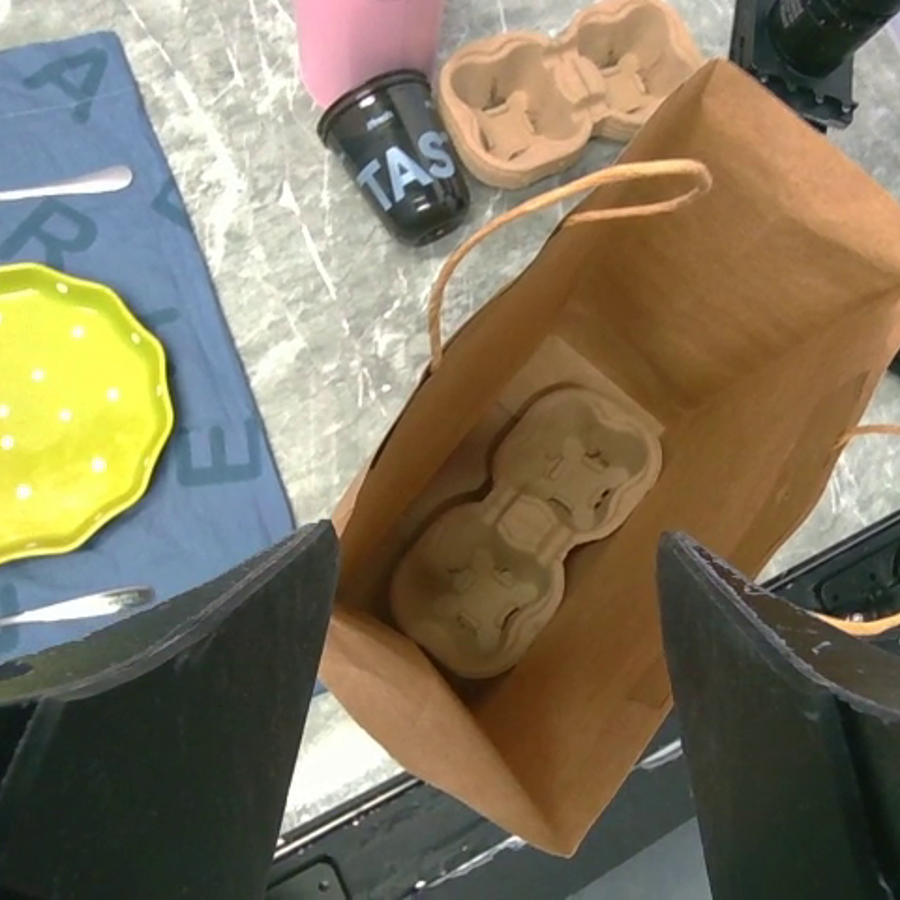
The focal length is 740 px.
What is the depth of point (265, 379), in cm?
52.4
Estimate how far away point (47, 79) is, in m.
0.52
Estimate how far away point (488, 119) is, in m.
0.57
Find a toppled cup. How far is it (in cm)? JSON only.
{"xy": [383, 126], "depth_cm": 49.7}
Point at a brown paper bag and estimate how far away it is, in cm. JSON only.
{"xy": [745, 317], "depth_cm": 39.3}
